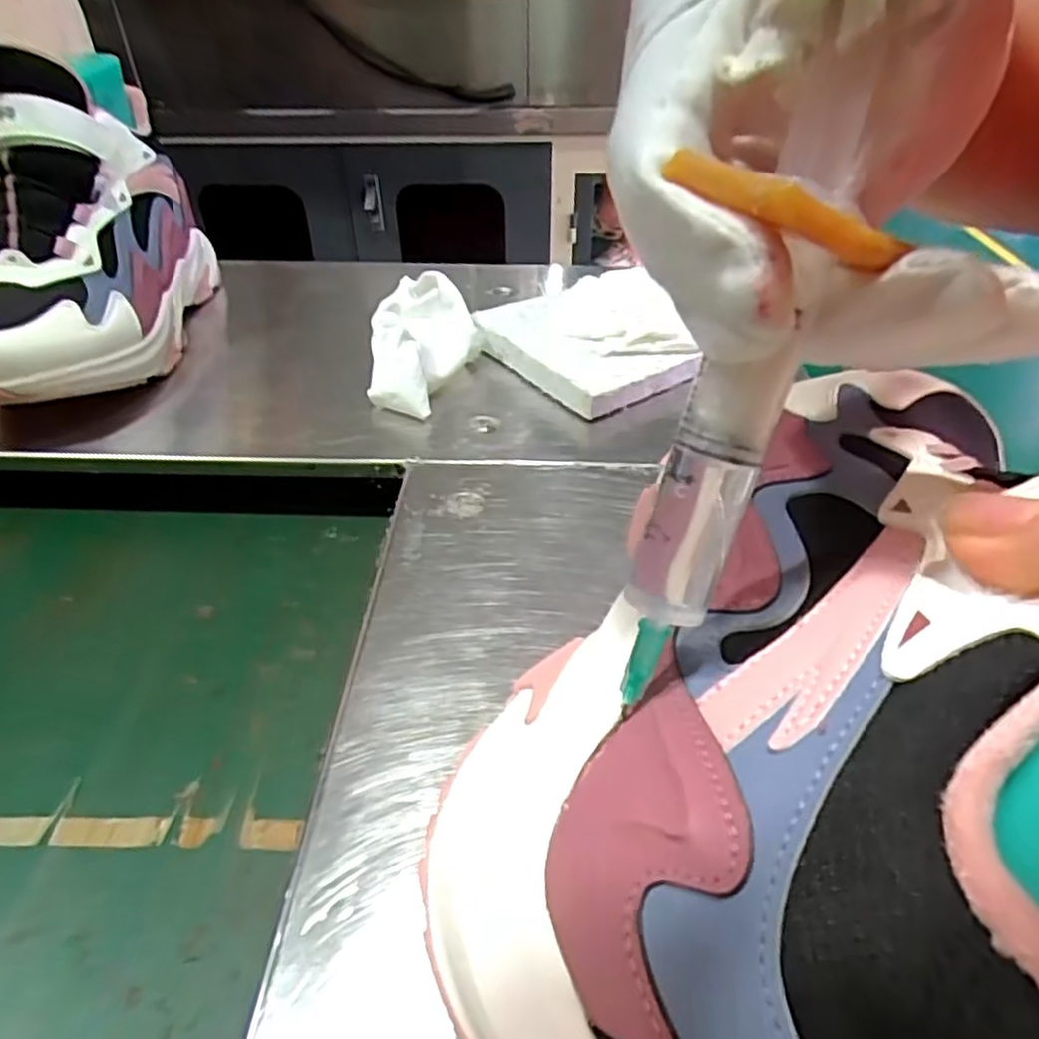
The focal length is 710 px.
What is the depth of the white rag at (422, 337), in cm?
45.1
